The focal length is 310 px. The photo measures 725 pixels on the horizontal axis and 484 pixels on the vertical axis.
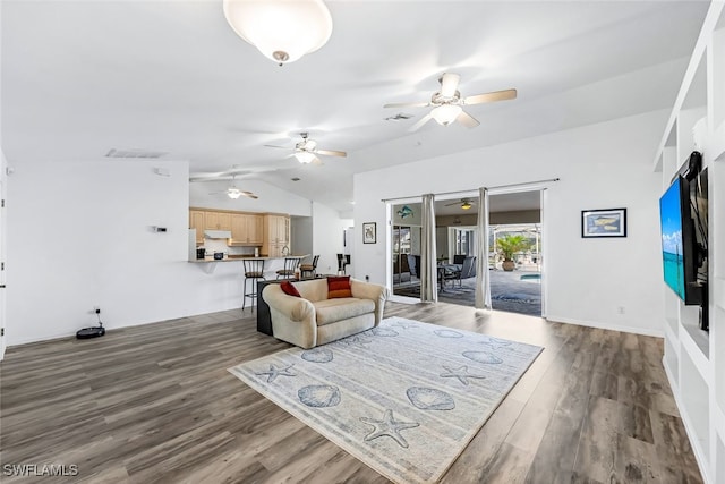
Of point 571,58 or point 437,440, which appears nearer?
point 437,440

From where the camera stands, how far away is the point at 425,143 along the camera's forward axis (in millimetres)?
6051

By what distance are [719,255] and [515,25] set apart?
206 centimetres

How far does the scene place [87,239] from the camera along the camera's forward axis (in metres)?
4.70

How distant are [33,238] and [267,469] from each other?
16.3 feet

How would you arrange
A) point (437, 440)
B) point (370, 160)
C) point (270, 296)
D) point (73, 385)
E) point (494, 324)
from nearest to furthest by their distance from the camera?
1. point (437, 440)
2. point (73, 385)
3. point (270, 296)
4. point (494, 324)
5. point (370, 160)

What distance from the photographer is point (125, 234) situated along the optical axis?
5016mm

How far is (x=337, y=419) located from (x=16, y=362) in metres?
4.00

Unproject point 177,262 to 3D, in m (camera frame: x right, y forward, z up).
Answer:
(-3.35, 5.54, -0.37)

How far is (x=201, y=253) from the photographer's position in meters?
6.02

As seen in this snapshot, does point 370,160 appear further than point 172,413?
Yes

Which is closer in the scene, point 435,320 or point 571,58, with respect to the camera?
point 571,58

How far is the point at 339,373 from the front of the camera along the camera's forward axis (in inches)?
123

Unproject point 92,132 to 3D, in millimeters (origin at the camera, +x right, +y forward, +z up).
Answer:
(-3049, 3461, 1240)

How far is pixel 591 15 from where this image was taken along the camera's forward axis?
2.40 meters

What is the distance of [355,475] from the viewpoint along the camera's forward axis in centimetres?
177

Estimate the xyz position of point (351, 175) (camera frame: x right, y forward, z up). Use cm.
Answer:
(-29, 827, 180)

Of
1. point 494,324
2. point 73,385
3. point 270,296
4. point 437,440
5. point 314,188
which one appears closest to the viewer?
point 437,440

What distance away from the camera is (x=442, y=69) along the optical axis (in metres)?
3.02

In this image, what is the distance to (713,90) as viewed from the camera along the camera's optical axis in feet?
5.08

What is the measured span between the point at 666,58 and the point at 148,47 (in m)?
4.83

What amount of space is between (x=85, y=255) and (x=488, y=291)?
22.4 feet

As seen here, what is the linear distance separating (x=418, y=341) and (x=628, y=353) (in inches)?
96.6
